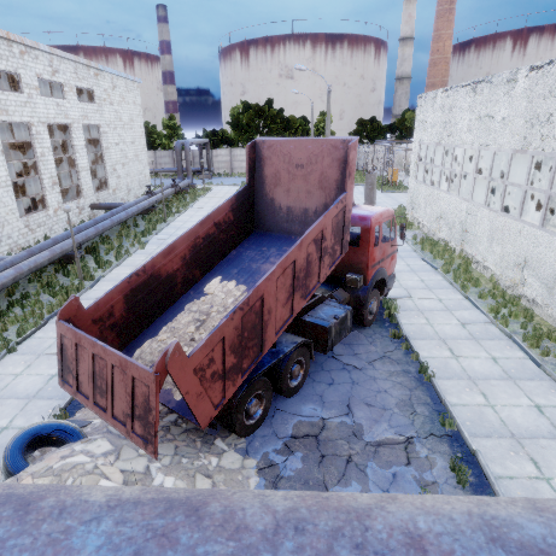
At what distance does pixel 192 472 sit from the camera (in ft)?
22.9

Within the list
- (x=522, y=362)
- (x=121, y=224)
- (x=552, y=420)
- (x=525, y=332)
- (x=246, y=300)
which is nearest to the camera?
(x=246, y=300)

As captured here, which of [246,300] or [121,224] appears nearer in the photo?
[246,300]

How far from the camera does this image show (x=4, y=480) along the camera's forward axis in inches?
260

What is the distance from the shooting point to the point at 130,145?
120 feet

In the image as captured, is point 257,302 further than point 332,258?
No

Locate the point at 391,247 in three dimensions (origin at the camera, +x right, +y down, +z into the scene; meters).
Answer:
(3.61, -0.97, 12.54)

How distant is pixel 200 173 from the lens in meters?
56.6

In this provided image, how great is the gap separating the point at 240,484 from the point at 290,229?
6.29m

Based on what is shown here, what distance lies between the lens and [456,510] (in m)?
0.76

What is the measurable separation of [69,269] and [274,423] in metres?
14.6

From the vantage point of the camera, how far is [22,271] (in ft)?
49.0

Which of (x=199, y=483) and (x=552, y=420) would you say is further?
(x=552, y=420)

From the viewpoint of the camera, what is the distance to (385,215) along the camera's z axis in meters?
11.7

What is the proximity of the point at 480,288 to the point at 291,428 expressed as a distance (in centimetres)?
1095

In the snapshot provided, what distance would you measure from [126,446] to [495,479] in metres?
6.75

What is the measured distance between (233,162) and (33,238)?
3961 cm

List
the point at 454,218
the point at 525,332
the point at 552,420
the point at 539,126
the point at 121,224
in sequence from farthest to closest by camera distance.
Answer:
the point at 121,224, the point at 454,218, the point at 539,126, the point at 525,332, the point at 552,420

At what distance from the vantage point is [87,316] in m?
7.59

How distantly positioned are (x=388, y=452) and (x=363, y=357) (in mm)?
3455

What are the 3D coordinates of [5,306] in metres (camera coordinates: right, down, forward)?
(-10.49, 1.11, 14.41)

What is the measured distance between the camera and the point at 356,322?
12397 mm

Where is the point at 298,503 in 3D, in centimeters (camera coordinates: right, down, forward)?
(4, 45, 78)
